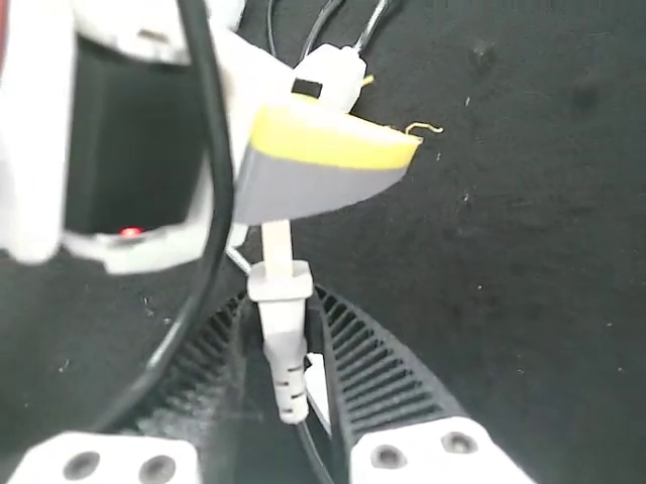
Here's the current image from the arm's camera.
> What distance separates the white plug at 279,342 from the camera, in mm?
118 millimetres
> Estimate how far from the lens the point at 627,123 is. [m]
0.251 metres
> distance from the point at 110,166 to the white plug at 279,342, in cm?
6.1 centimetres
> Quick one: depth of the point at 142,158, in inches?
3.2 inches
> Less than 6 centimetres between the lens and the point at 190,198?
no
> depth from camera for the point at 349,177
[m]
0.107 metres
